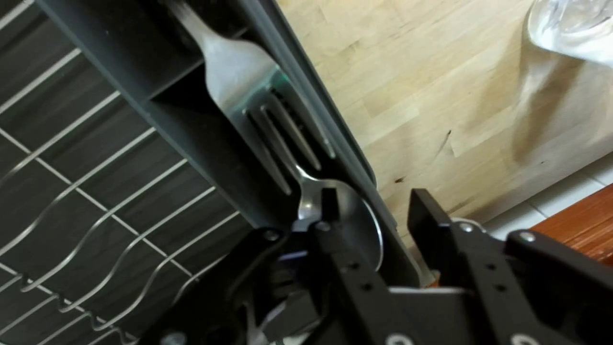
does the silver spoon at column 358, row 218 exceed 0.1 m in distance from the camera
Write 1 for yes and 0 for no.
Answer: 1
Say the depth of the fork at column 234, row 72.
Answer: 0.130 m.
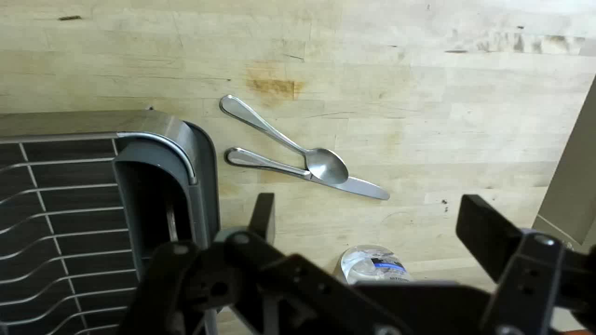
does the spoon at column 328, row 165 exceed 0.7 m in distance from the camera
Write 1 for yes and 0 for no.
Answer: 0
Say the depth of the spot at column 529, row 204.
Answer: 0.582 m.
